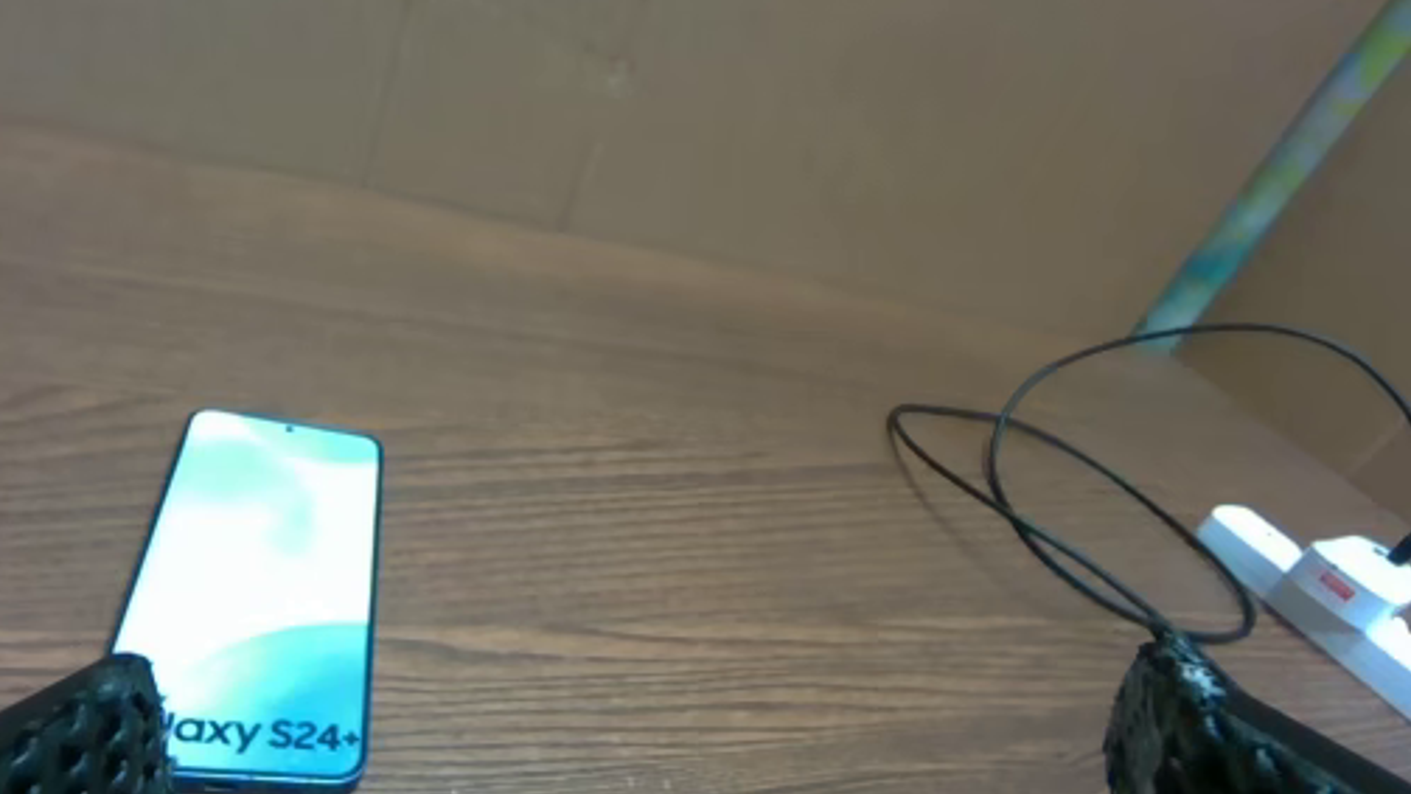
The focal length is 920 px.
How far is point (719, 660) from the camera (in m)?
0.352
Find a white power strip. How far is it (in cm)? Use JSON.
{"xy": [1342, 593], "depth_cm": 52.0}
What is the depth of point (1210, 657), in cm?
48.5
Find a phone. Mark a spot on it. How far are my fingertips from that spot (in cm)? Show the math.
Where the fingertips would meet: at (601, 703), depth: about 9.5 cm
Phone: at (251, 604), depth: about 28.5 cm
Ahead = object depth - fingertip depth = 28.5 - 9.5 = 19.0 cm
Right of the fingertips: about -11.2 cm
Down from the fingertips: about 3.6 cm
Total distance = sqrt(ahead^2 + right^2 + down^2) = sqrt(19.0^2 + (-11.2)^2 + 3.6^2) = 22.3 cm
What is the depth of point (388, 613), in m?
0.313
